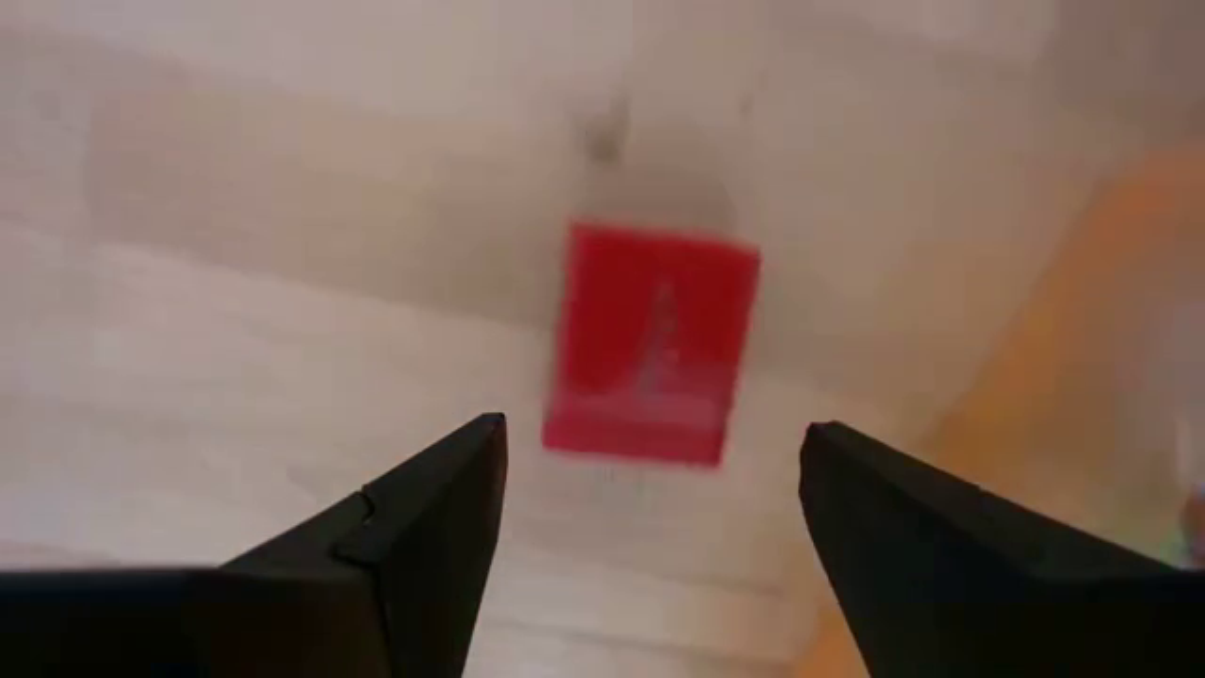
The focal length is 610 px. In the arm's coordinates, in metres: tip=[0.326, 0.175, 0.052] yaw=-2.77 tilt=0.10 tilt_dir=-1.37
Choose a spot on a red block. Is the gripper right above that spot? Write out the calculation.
Red block: pixel (652, 343)
Where the gripper would land: (642, 374)
Offset right in the image: about 0.002 m
Offset up in the image: about 0.007 m
Image right, in the arm's axes = (cos(yaw), sin(yaw)) = (cos(-2.77), sin(-2.77)) = (-0.932, -0.363)
Image up, in the arm's axes = (-sin(yaw), cos(yaw)) = (0.363, -0.932)
Move = offset right * image right + offset up * image up = 0.002 * (-0.932, -0.363) + 0.007 * (0.363, -0.932) = (0.001, -0.007) m
Goal = tip + move = (0.326, 0.175) + (0.001, -0.007) = (0.327, 0.168) m
Length of the move = sqrt(0.001^2 + (-0.007)^2) = 0.007 m
Lined up (within 0.02 m)? 0.007 < 0.02, so yes
